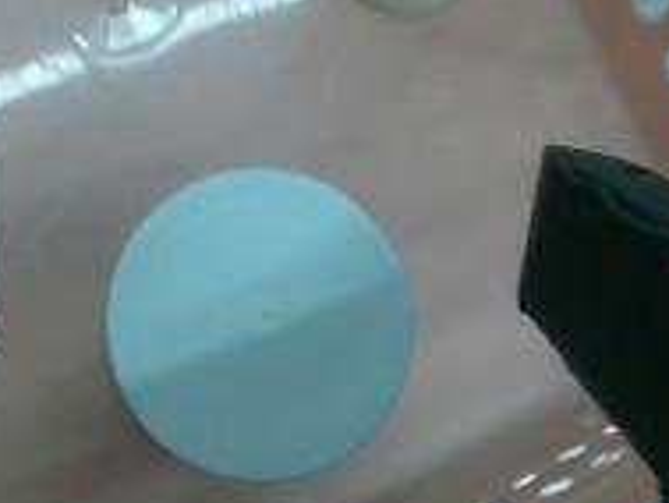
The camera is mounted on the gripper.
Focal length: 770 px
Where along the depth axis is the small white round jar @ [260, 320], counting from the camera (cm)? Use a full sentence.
Seen from the camera, the small white round jar @ [260, 320] lies at a depth of 9.9 centimeters.

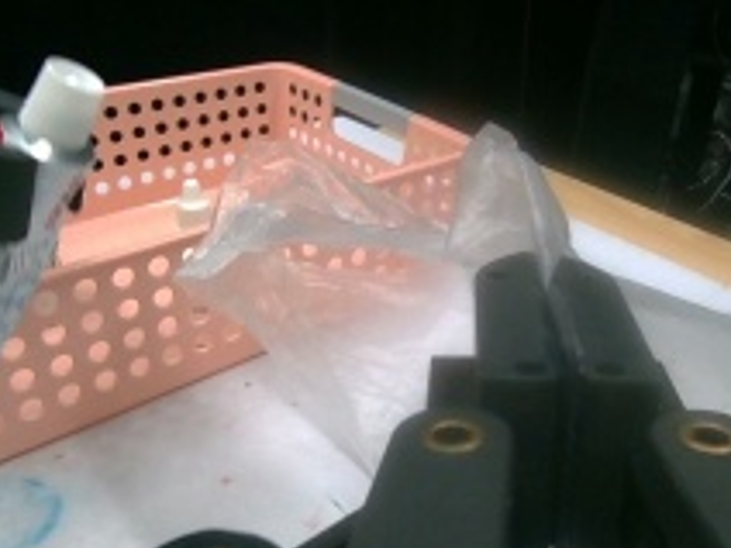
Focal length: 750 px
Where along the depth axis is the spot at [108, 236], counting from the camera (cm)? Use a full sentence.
Seen from the camera, the spot at [108, 236] lies at a depth of 50.1 centimeters.

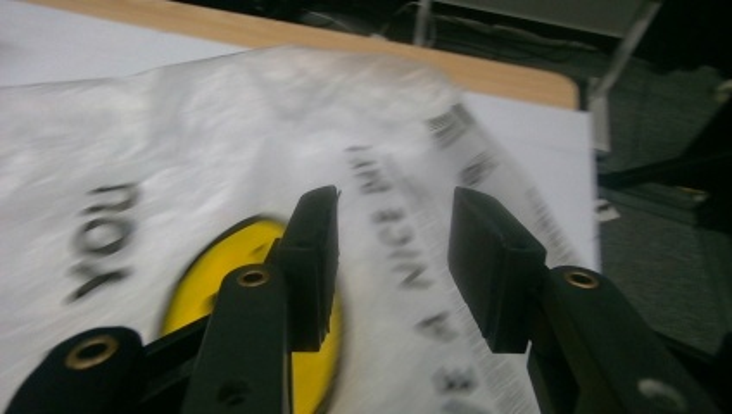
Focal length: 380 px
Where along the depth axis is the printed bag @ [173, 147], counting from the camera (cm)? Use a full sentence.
Seen from the camera, the printed bag @ [173, 147] lies at a depth of 24.7 centimeters.

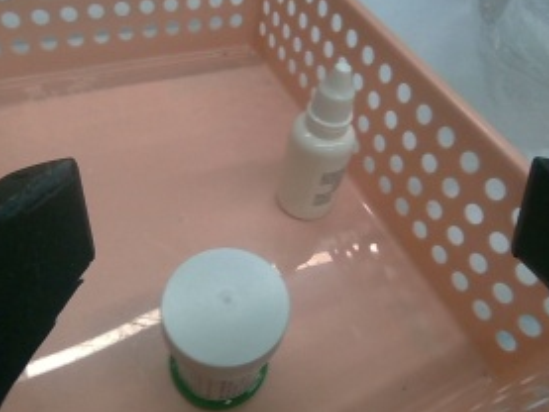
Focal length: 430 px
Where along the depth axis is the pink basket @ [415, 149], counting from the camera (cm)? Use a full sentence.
Seen from the camera, the pink basket @ [415, 149] lies at a depth of 19.7 centimeters.

